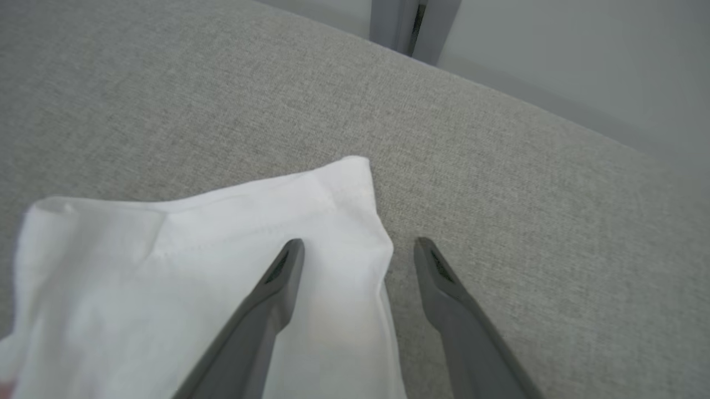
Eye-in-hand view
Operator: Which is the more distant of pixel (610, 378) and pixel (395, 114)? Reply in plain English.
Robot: For pixel (610, 378) versus pixel (395, 114), the deeper object is pixel (395, 114).
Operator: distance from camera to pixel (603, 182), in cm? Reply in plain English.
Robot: Seen from the camera, pixel (603, 182) lies at a depth of 13 centimeters.
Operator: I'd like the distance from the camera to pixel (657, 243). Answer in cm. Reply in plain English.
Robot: The camera sees pixel (657, 243) at a depth of 12 centimeters.
